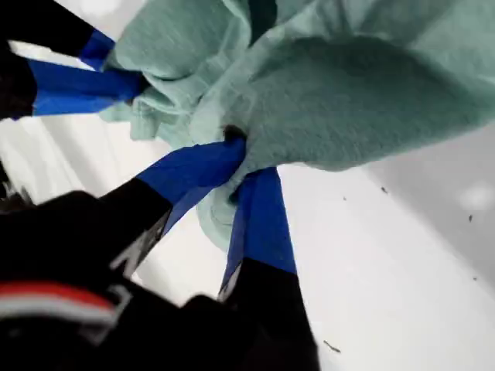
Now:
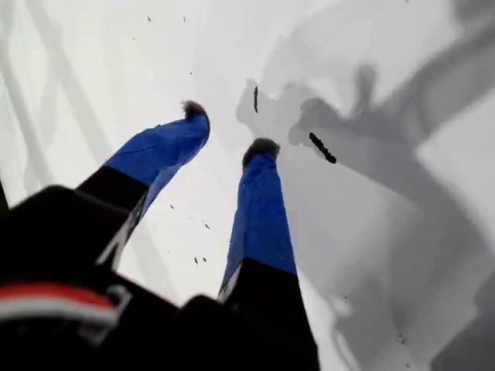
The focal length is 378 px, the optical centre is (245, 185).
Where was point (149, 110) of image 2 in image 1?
[376, 280]
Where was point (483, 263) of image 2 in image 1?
out of view
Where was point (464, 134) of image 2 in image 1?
out of view
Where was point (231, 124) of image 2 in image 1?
out of view
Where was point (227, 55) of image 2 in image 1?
out of view
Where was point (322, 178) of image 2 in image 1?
out of view
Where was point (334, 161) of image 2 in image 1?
out of view
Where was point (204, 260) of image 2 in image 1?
out of view
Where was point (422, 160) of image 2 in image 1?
out of view
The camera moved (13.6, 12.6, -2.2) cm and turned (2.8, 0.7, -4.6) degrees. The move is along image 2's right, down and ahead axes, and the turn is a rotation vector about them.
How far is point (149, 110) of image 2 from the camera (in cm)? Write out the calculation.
Match in image 1: (376, 280)
Lens distortion: small
Corrected for the turn = (376, 280) rotated by (-2.8, -0.7, 4.6) degrees = (364, 310)
Parallax in x = 364 - 149 = 215 px
Pixels from centre = 364 - 245 = 119 px
Depth = (focal length · move right - pixels from centre · move ahead) / parallax = (378 · 13.6 - 119 · (-2.2)) / 215 = (5140.8 - (-261.8)) / 215 = 5402.6 / 215 = 25.1 cm
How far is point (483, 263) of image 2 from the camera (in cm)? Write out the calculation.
Match in image 1: out of view, so can't triangulate
Depth ≈ 13.0 cm
